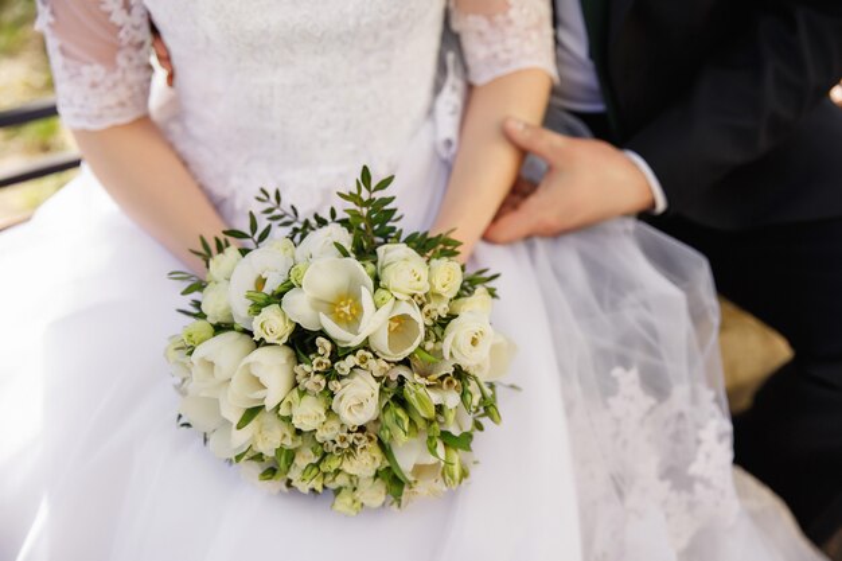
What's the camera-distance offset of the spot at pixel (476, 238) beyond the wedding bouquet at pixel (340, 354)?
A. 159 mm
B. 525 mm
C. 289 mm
C

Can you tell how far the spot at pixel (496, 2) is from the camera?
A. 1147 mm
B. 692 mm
A

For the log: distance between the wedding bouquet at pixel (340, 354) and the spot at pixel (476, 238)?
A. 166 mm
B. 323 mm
B

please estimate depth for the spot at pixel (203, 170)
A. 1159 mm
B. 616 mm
A

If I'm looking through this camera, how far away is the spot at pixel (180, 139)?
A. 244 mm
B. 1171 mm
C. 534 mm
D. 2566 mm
B

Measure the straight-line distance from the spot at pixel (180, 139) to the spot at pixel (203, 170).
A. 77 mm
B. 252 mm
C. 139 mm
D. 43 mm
D

